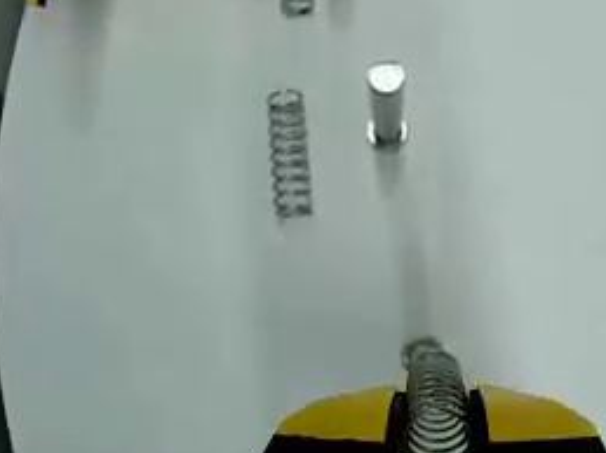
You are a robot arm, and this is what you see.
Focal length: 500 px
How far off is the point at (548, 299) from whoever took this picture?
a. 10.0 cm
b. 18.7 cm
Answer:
b. 18.7 cm
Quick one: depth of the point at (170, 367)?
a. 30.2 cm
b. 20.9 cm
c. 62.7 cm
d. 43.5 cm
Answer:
b. 20.9 cm
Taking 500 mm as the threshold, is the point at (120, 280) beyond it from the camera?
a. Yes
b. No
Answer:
b. No
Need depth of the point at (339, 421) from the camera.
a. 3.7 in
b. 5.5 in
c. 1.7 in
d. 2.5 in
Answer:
a. 3.7 in
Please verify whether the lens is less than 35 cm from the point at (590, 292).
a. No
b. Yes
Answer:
b. Yes
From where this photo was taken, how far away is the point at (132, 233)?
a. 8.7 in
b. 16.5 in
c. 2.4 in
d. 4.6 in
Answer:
a. 8.7 in
